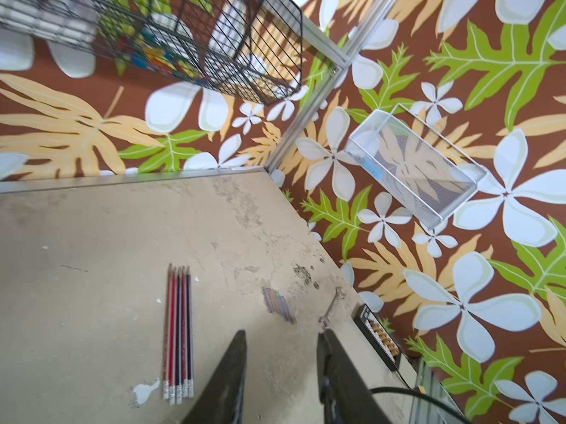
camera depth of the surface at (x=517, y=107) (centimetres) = 48.7
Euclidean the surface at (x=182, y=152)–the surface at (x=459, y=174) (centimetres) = 65.7
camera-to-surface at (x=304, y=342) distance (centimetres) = 48.6
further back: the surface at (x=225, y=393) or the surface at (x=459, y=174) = surface at (x=459, y=174)
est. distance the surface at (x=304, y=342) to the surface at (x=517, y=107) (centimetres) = 63.2
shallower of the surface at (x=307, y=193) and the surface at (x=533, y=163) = surface at (x=533, y=163)
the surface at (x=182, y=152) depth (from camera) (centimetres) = 56.3
